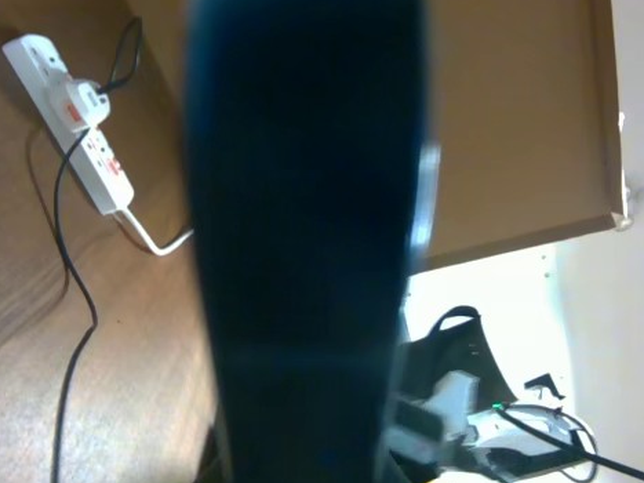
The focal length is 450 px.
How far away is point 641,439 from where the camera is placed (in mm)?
3104

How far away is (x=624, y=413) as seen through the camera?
304.3cm

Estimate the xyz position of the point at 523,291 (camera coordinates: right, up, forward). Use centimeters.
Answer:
(126.9, -31.8, 283.3)

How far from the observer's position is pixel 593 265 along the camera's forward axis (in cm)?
274.2

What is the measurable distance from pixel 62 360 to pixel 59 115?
0.258 meters

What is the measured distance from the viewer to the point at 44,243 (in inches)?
17.21

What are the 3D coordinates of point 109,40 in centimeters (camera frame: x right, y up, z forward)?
(-33.4, 31.5, 69.4)

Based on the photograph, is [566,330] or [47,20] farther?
[566,330]

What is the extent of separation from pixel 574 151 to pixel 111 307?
850 millimetres

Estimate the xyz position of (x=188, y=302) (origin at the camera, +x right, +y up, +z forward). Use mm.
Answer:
(-206, -95, 687)

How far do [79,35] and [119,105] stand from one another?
0.103 metres

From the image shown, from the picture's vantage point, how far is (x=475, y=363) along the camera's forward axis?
278mm

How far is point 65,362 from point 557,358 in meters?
3.173

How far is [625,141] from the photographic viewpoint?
8.182 feet

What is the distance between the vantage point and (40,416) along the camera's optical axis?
0.374 metres

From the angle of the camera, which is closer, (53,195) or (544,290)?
(53,195)

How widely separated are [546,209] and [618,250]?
221.4 centimetres

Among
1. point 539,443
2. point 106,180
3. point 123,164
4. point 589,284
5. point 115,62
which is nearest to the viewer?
point 539,443

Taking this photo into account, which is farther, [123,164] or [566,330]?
[566,330]

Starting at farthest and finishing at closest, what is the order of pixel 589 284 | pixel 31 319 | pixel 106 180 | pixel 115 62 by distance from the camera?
pixel 589 284 → pixel 115 62 → pixel 106 180 → pixel 31 319

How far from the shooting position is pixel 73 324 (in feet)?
1.449

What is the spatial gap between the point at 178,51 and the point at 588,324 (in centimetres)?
295.6

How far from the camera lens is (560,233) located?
3.087 ft
